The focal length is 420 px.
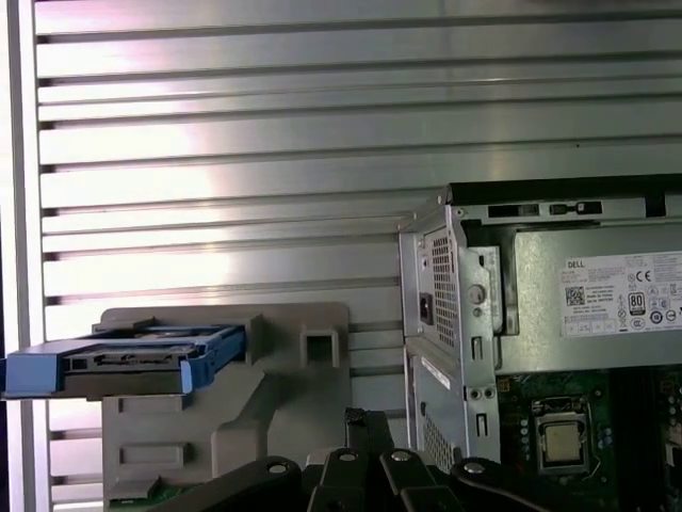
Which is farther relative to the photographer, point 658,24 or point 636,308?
point 658,24

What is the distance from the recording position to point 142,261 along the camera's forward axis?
14.87 inches

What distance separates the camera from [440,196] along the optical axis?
228 mm

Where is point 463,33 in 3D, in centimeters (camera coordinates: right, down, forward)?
(11.4, -21.3, 39.2)

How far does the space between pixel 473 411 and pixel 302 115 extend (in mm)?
292

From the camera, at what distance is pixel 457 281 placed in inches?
8.26

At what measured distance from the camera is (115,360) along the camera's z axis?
0.730 feet

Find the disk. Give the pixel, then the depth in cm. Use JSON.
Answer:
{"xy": [139, 362], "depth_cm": 22.3}

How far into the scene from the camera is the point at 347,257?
0.382 meters

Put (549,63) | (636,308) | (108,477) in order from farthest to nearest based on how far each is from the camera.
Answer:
(549,63) > (108,477) > (636,308)

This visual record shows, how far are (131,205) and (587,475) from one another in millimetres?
466

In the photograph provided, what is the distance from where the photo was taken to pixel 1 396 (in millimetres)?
215

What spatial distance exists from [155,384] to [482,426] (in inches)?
6.65

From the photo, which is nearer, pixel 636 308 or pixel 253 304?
pixel 636 308

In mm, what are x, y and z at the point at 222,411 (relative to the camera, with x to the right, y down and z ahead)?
(-104, 130, 365)

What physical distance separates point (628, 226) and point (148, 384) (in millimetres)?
270

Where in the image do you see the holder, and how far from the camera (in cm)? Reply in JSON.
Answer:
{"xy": [276, 362], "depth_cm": 37.1}

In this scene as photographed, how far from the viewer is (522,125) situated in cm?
39.1

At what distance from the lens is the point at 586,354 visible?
224 millimetres
